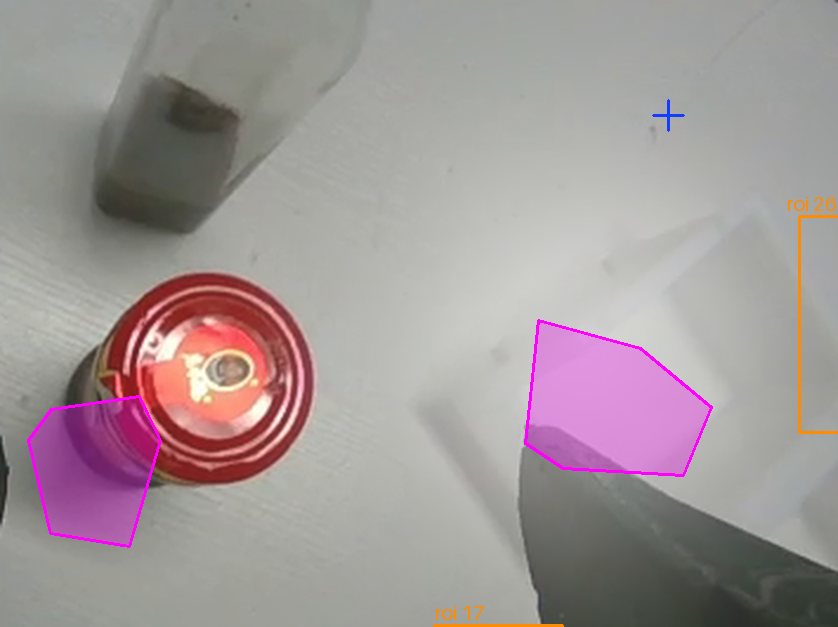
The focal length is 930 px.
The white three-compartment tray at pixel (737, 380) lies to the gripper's right.
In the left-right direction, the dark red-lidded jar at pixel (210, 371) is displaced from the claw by 0.020 meters left.
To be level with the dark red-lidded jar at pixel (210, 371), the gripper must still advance 0.088 meters.
